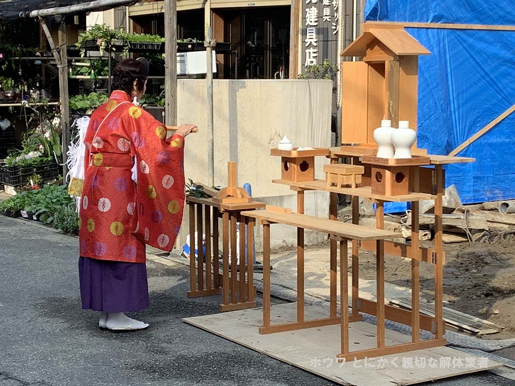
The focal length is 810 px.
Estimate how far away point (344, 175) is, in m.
5.094
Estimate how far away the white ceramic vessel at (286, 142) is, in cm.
568.9
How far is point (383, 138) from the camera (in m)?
4.828
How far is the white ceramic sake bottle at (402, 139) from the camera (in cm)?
476.6
